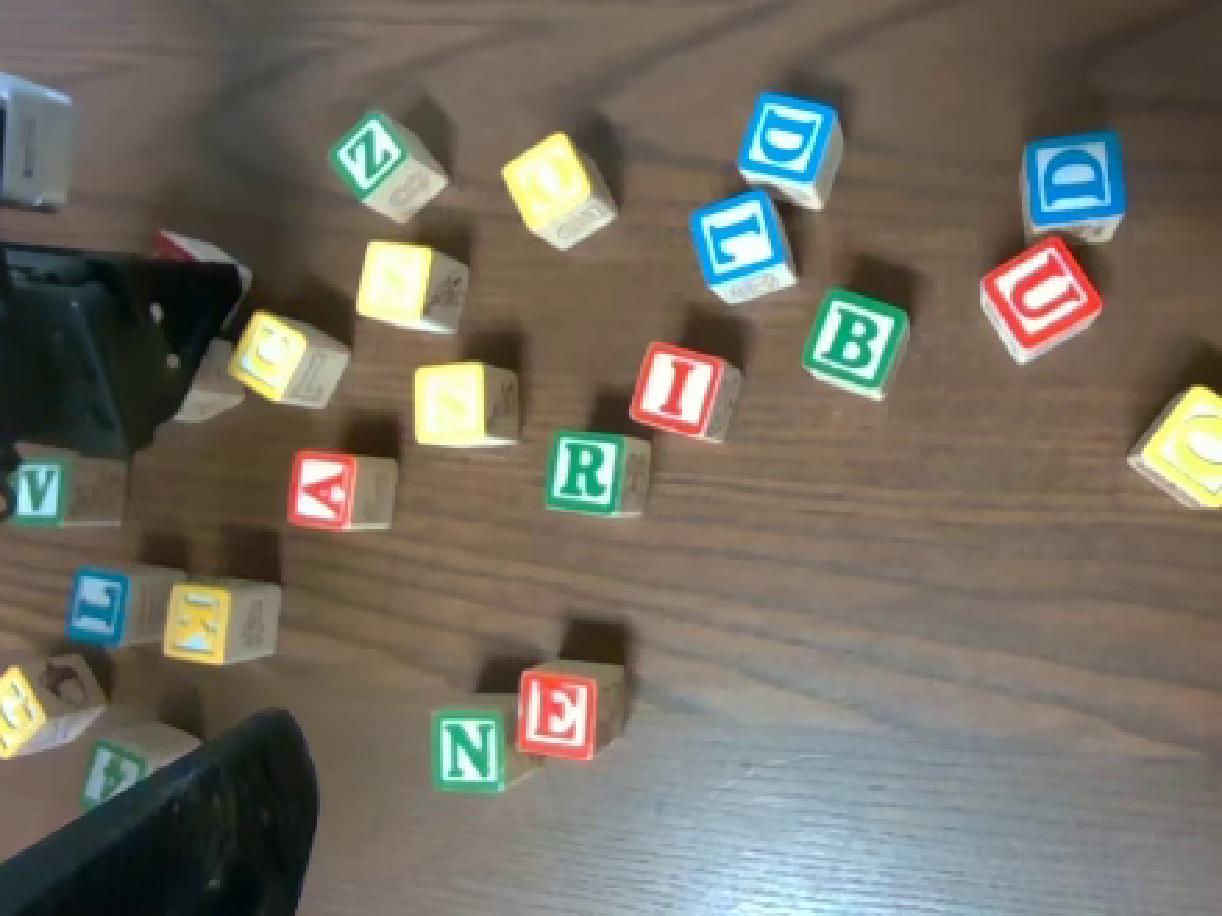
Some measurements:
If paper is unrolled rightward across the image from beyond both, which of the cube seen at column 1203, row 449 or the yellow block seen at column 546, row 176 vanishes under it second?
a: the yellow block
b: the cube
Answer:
b
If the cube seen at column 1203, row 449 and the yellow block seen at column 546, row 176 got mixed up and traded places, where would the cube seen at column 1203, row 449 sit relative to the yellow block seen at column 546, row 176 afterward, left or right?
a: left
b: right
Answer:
a
